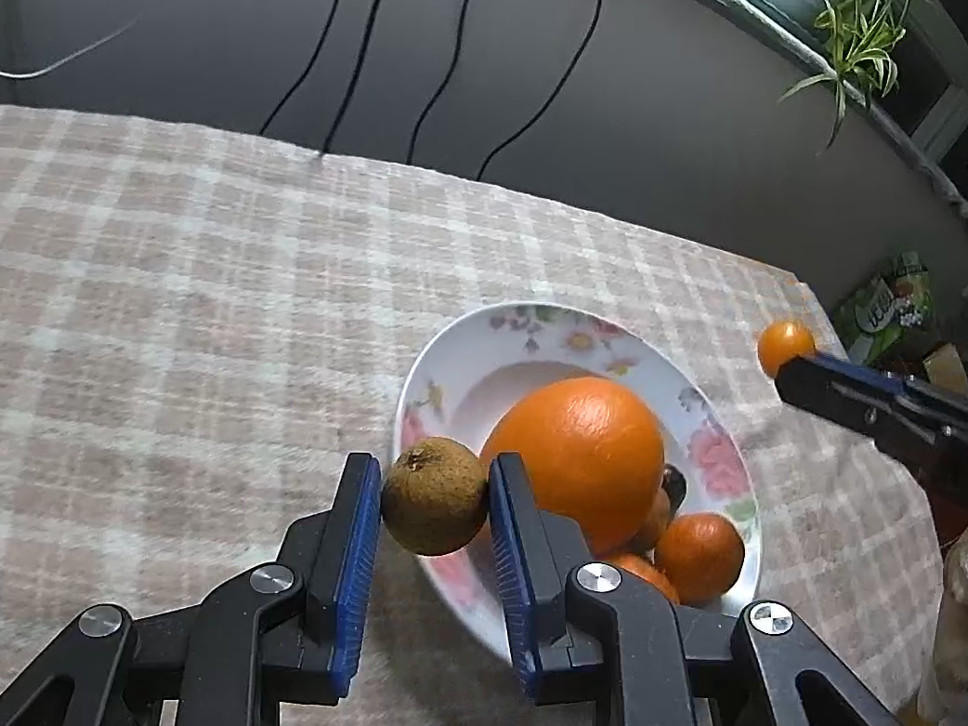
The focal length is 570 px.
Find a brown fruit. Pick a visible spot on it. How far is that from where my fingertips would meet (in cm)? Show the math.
Where the fingertips would meet: at (434, 472), depth ≈ 13.1 cm
Brown fruit: at (436, 496), depth ≈ 11.8 cm
Forward = object depth - fingertip depth = 11.8 - 13.1 = -1.3 cm
Right of the fingertips ≈ 0.0 cm
Down from the fingertips ≈ 0.2 cm
Distance = √(forward² + right² + down²) = √((-1.3)² + 0.0² + 0.2²) = 1.3 cm
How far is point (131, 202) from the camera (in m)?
0.252
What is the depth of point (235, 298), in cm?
24.3
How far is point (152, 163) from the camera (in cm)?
27.3
